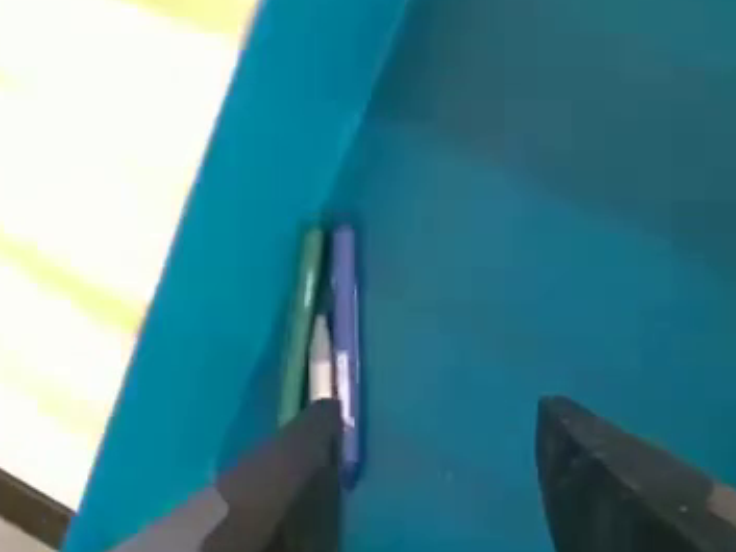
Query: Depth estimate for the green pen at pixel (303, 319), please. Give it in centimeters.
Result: 21.3
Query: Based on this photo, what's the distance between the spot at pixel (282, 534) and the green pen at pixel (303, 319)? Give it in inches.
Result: 5.9
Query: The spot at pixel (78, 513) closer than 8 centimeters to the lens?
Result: Nope
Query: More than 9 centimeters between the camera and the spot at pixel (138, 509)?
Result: Yep
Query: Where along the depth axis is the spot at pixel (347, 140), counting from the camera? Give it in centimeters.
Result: 20.3
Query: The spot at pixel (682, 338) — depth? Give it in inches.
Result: 7.4
